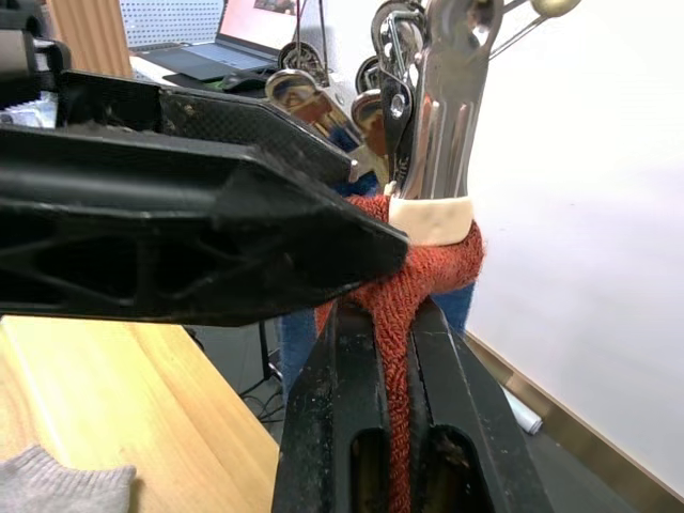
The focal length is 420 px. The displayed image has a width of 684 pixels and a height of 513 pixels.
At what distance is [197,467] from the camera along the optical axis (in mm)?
251

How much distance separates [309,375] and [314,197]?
0.028 meters

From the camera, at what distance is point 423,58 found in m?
0.077

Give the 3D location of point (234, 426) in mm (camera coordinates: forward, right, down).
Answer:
(275, -71, 115)

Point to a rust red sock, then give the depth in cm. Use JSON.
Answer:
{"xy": [412, 278], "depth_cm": 7.9}

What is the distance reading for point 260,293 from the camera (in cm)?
7.1

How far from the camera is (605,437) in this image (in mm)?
922

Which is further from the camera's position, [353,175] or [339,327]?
[353,175]

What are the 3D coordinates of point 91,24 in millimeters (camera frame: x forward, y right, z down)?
(347, -210, -192)

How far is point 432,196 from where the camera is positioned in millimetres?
87

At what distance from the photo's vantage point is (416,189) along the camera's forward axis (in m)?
0.088

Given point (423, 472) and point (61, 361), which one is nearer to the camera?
point (423, 472)

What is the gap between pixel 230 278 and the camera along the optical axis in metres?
0.067

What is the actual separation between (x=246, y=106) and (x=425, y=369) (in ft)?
0.275

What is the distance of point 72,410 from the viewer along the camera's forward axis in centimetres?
27.4

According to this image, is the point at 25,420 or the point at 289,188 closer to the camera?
the point at 289,188

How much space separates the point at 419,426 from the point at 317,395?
1.6cm
